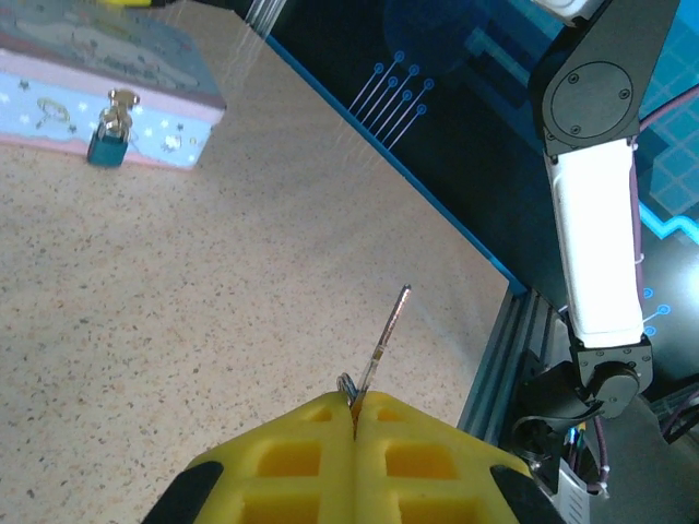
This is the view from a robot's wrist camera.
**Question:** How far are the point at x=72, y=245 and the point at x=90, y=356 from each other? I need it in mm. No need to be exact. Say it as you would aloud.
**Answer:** Eighty-seven millimetres.

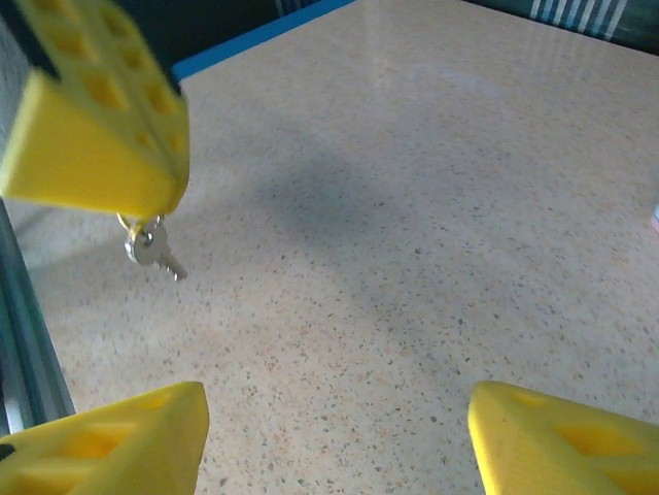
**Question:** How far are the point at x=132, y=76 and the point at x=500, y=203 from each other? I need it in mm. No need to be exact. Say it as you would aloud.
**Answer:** Three hundred twenty-nine millimetres.

